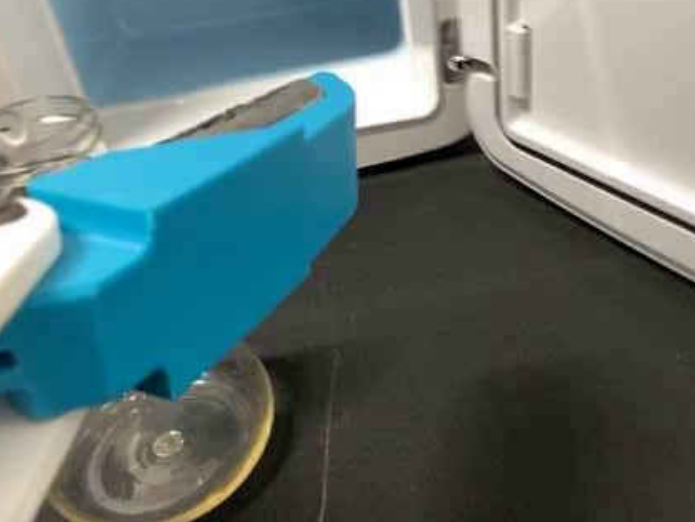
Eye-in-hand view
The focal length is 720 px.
What is the depth value of the flask at <169, 456> in millimetres? No need to be exact.
Around 258 mm

What is the depth value of pixel <630, 152> in millimetres? No need to be exact.
Around 292 mm

What is the depth value of pixel <545, 215> in millimetres? No need to be exact.
Around 346 mm

What is the depth value of pixel <215, 35> in millimetres? No need to be exact.
Around 526 mm

What is the depth value of pixel <557, 174> in millimetres? No need to be exact.
Around 331 mm

What is the depth value of pixel <675, 374> in millimetres? No need to be exact.
Around 261 mm

